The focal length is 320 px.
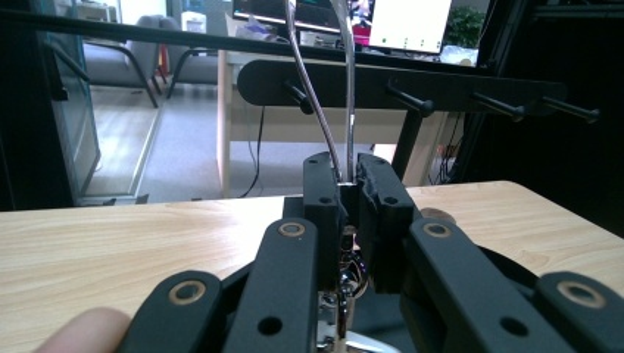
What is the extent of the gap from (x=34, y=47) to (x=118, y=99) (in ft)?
7.30

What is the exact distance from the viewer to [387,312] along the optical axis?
26.9 centimetres

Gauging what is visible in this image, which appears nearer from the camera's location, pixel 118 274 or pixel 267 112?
pixel 118 274

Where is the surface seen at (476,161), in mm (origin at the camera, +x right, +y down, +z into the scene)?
(767, -74, 1489)

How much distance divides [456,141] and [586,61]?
69.3 cm

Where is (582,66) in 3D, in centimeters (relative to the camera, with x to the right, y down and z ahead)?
(93.4, -38.1, 109.6)

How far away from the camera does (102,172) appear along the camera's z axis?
1.71 meters

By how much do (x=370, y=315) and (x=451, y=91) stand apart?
18.4 centimetres

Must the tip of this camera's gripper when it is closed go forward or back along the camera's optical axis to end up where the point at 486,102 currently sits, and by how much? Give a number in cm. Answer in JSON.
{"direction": "forward", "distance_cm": 9.4}

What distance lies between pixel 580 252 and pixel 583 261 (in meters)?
0.02

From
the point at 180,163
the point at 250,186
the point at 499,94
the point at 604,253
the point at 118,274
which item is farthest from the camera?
the point at 180,163

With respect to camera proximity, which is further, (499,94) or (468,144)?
(468,144)

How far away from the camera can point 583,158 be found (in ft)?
3.66

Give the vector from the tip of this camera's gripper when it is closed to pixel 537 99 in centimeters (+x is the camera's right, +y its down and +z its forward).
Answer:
(15.6, -6.4, 11.9)

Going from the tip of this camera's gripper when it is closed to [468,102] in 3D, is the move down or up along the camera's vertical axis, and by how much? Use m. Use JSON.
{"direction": "up", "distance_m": 0.059}

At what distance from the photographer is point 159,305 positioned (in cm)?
5.5

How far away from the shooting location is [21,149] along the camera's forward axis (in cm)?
100.0

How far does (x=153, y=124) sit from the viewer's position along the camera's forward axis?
249.7cm

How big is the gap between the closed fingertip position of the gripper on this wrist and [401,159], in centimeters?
14.0

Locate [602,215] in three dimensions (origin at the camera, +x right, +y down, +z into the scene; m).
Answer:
(0.978, 0.130, 1.067)

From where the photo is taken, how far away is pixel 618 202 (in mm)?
1026

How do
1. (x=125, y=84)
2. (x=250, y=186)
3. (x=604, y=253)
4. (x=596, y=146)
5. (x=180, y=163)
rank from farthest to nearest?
(x=125, y=84), (x=180, y=163), (x=250, y=186), (x=596, y=146), (x=604, y=253)

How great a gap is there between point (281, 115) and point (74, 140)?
33.90 inches

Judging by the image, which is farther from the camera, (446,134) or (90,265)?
(446,134)

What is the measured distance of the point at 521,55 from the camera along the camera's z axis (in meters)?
1.29

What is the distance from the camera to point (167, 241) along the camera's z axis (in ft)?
1.04

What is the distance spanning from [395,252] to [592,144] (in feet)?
4.53
